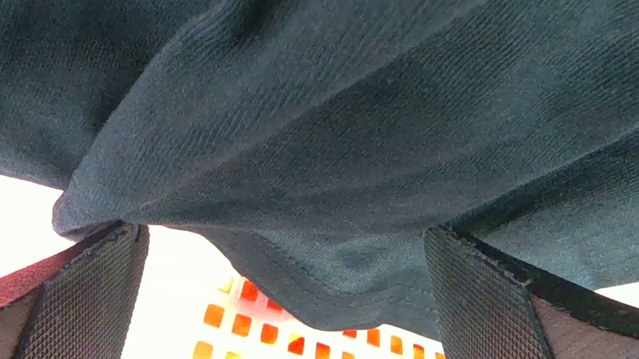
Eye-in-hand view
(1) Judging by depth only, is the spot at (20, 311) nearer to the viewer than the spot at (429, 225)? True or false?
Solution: True
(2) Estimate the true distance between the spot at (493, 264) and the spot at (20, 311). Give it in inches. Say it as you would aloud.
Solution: Four inches
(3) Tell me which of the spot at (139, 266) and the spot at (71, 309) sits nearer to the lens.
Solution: The spot at (71, 309)
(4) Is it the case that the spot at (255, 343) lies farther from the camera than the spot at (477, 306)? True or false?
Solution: True
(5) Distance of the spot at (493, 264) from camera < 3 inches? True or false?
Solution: False
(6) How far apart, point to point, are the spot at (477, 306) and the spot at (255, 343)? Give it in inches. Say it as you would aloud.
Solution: Three inches
